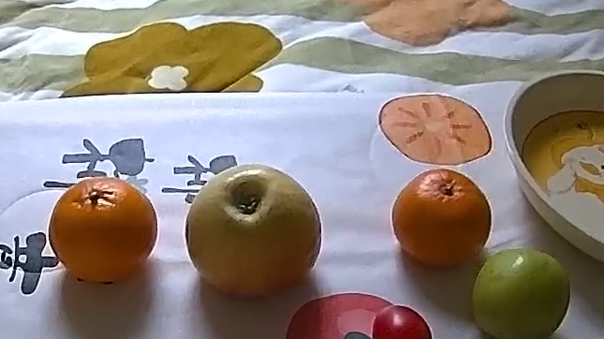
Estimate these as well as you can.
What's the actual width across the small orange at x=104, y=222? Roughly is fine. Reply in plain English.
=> The physical width of the small orange at x=104, y=222 comes out to 0.06 m.
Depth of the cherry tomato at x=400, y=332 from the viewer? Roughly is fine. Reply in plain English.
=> Measured from the camera, the cherry tomato at x=400, y=332 is 0.34 m away.
